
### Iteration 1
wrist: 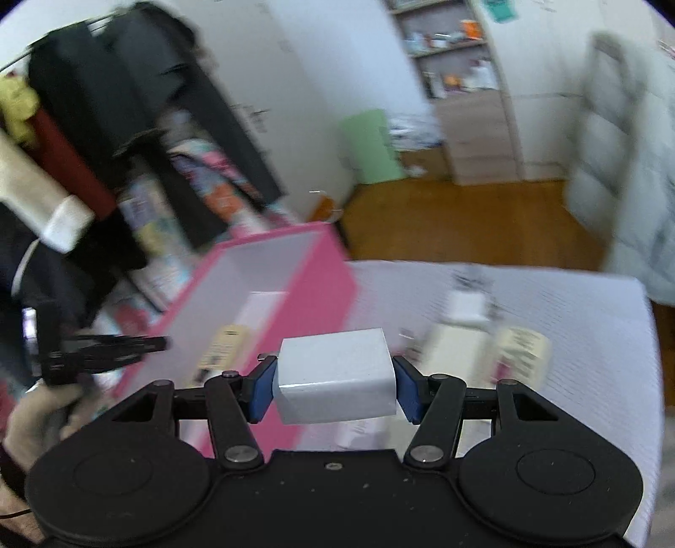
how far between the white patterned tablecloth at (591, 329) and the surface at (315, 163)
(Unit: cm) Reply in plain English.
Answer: It's about 215.7 centimetres.
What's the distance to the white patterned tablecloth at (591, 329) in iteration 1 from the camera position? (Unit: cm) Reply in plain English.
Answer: 23.0 centimetres from the camera.

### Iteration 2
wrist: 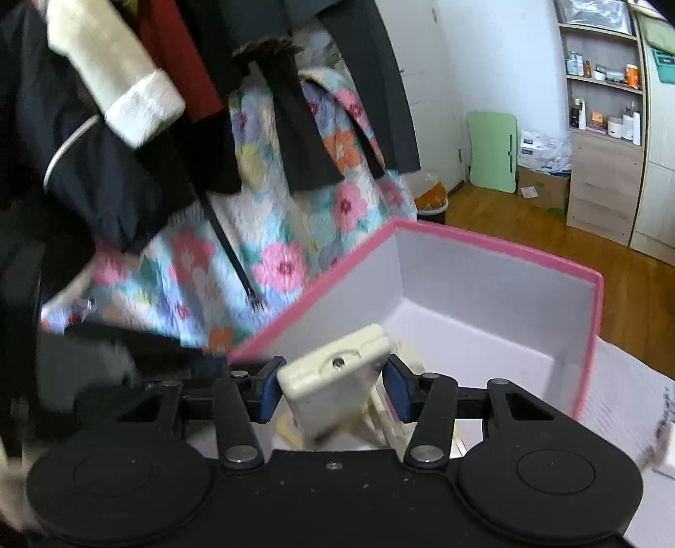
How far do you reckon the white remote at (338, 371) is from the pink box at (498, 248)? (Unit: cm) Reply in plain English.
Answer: My estimate is 19.7 centimetres.
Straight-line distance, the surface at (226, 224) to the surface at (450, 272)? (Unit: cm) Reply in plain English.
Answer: Roughly 61.5 centimetres.
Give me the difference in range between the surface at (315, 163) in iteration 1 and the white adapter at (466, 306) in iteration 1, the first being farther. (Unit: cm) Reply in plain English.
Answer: That's about 182.3 centimetres.
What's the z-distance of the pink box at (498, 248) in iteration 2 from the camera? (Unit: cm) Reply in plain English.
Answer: It's roughly 24.1 centimetres from the lens.
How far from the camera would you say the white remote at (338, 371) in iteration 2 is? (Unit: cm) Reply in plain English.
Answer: It's about 11.6 centimetres away.
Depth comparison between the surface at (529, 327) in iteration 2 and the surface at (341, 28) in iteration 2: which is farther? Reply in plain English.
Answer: That's the surface at (341, 28) in iteration 2.
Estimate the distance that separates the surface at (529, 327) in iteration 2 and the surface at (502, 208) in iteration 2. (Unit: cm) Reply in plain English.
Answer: About 192.9 centimetres, straight-line.
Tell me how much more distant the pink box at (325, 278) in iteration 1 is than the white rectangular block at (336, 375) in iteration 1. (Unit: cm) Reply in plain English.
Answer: About 23.3 centimetres further away.
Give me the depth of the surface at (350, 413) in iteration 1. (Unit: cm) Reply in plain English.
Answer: 12.5 centimetres from the camera.
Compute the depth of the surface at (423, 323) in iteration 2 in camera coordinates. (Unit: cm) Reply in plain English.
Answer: I'd say 33.8 centimetres.
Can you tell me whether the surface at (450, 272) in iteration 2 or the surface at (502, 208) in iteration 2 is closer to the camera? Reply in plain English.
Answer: It looks like the surface at (450, 272) in iteration 2 is nearer.
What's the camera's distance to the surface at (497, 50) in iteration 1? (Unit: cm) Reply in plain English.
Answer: Depth: 113.7 centimetres.
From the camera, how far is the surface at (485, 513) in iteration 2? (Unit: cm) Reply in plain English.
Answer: Roughly 3.8 centimetres.
